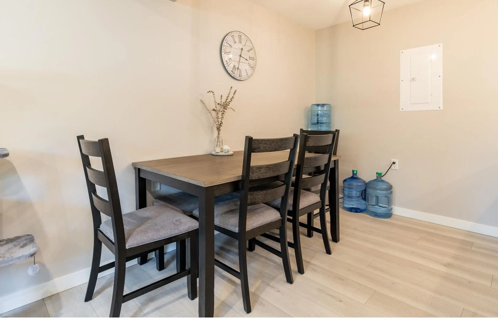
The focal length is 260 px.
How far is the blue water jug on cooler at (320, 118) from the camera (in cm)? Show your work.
Edges: (320, 103), (320, 130)
Real size ≈ 35.8 cm
Apparent size = 130 - 103 = 27 px
Depth = focal length * real size / apparent size = 260 * 35.8 / 27 = 344.7 cm
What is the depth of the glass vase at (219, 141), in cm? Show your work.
Edges: (218, 130), (218, 153)
Real size ≈ 19.8 cm
Apparent size = 153 - 130 = 23 px
Depth = focal length * real size / apparent size = 260 * 19.8 / 23 = 223.8 cm
